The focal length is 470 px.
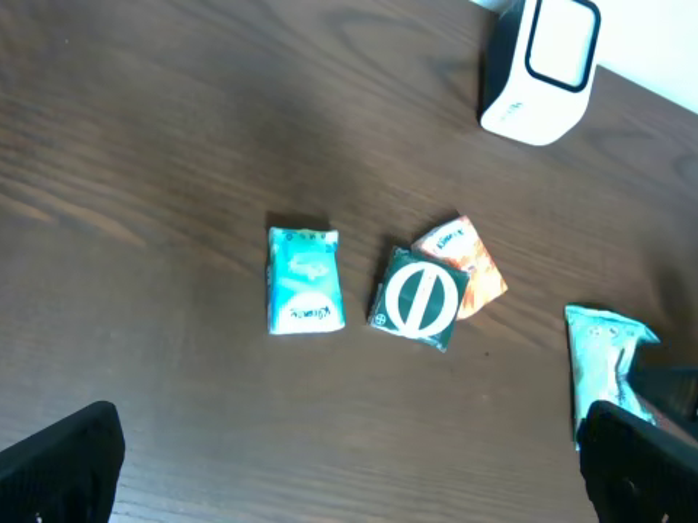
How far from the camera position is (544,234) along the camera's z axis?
0.464 meters

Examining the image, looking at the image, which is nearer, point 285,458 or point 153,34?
point 285,458

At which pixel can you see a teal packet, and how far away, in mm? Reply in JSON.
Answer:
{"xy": [303, 281], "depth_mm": 331}

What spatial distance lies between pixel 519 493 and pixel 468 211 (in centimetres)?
24.6

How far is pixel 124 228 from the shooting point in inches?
12.96

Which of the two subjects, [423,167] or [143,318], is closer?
[143,318]

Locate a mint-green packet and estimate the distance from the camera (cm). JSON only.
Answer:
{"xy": [598, 365], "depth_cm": 42.3}

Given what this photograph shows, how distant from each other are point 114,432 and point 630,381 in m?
0.436

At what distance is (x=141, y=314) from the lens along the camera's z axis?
0.321 m

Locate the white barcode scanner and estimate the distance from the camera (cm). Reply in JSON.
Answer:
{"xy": [543, 67], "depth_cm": 41.7}

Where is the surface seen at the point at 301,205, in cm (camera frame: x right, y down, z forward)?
(-3.8, -4.5, 38.0)

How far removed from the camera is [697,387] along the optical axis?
0.367m

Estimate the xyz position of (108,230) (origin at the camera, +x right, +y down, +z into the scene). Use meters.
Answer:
(-0.167, -0.022, 0.325)

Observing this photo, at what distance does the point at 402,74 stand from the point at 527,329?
0.264 metres

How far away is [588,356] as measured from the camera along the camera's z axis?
42.6 centimetres

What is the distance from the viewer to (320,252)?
0.340 metres

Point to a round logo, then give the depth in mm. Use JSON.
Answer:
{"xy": [416, 297], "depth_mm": 358}

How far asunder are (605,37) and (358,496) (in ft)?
1.737

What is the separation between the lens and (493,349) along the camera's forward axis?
41.4 centimetres

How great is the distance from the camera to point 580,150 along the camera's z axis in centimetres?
50.8

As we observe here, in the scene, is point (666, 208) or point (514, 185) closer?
point (514, 185)
